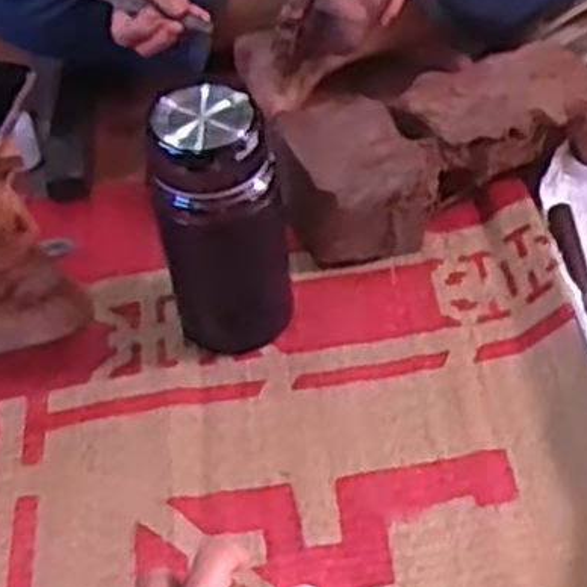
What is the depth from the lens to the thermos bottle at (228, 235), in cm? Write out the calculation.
Opposite edges: (193, 84), (242, 355)
Actual span across the line of sight ≈ 21.8 cm
Span in the image = √((242 - 193)² + (355 - 84)²) = 275 px
Focal length ≈ 1020 px
Distance from the camera = focal length × actual span / span in the image = 1020 × 21.8 / 275 = 80.9 cm
